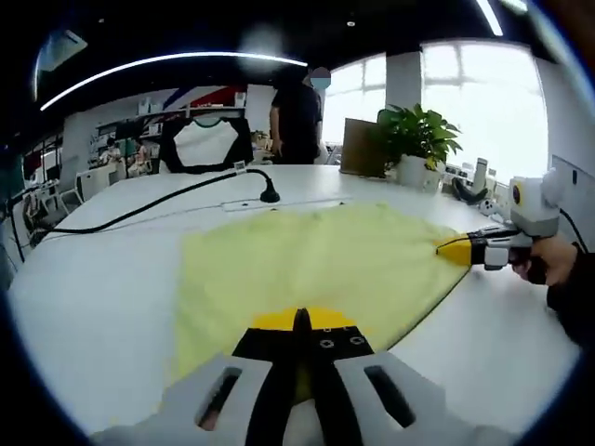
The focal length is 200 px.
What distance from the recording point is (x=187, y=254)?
160 mm

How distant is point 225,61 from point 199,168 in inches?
168.25

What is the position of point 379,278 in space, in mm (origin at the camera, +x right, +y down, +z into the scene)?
(64, 48, 151)

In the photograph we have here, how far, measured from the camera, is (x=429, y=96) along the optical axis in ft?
5.714

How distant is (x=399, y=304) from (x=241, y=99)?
16.827ft

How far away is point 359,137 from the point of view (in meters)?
0.779

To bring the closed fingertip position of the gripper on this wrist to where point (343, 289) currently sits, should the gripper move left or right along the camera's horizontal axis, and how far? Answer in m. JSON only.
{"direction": "right", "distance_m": 0.032}

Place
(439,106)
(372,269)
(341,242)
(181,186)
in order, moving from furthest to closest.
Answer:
(439,106) → (181,186) → (341,242) → (372,269)

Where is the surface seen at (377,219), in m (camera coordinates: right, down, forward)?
(0.109, -0.002, 0.277)

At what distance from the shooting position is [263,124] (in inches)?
174.93

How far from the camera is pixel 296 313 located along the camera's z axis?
3.85 inches

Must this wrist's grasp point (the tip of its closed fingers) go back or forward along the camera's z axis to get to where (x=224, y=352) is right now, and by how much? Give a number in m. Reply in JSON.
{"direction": "back", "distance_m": 0.047}

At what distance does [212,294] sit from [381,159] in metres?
0.872

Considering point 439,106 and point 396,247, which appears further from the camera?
point 439,106

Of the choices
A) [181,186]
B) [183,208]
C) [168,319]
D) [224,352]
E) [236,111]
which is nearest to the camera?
[224,352]

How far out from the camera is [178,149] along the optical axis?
2.348 ft

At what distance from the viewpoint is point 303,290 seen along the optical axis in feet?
0.437

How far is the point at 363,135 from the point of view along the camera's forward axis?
2.538ft

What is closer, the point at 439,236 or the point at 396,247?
the point at 396,247

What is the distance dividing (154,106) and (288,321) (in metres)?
5.399

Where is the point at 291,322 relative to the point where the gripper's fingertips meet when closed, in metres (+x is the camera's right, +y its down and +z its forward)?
(-0.004, 0.000, -0.037)

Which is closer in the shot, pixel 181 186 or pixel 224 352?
pixel 224 352

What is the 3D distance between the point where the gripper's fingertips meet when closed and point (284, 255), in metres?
0.058

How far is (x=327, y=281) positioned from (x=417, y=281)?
8.5 centimetres

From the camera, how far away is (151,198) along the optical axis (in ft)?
1.128

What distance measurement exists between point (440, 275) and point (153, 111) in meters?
5.424

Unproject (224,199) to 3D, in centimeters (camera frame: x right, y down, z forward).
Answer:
(-15.4, -4.2, 35.5)
